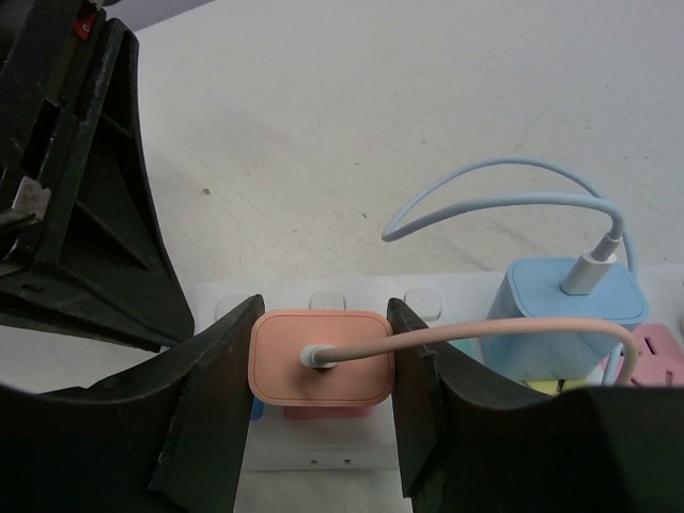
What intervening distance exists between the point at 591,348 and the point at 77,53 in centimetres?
19.6

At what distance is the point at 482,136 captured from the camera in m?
0.28

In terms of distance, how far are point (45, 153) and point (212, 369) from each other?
7.3 cm

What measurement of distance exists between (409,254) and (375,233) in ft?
0.08

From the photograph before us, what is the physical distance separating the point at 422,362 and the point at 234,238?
17.3 cm

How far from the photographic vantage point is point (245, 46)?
370 millimetres

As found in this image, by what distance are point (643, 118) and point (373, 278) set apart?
0.23 meters

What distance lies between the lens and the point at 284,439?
17.3 cm

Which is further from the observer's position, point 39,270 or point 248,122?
point 248,122

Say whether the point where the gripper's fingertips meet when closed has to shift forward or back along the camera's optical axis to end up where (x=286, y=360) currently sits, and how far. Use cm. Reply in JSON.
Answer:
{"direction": "back", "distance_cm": 3.2}

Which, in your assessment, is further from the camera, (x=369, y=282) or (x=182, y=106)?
(x=182, y=106)

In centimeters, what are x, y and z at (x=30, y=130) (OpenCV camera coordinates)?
(-7.6, -3.2, 10.1)

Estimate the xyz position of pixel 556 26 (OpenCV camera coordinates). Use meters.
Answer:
(0.191, -0.212, 0.370)

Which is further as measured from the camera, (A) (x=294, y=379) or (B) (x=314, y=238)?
(B) (x=314, y=238)

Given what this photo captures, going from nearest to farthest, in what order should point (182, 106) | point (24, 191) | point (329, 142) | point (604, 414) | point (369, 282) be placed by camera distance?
point (604, 414) → point (24, 191) → point (369, 282) → point (329, 142) → point (182, 106)

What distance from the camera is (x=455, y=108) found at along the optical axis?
305mm

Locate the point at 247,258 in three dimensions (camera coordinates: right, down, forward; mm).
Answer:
(-53, -3, 232)

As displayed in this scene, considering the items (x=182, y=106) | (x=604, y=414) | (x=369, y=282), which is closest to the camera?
(x=604, y=414)

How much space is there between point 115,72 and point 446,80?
0.26m

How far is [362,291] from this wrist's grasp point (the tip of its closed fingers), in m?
0.07

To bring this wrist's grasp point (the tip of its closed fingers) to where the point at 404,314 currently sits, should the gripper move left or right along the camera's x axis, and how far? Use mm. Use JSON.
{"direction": "right", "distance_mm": 25}

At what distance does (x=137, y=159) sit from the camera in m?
0.15

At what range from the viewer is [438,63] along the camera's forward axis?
342 mm

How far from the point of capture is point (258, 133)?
297 mm

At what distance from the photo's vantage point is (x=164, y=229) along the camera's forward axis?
0.25 meters

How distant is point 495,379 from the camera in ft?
0.26

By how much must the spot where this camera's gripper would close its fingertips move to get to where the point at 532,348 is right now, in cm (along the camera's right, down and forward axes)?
(7.6, 1.5, 0.2)
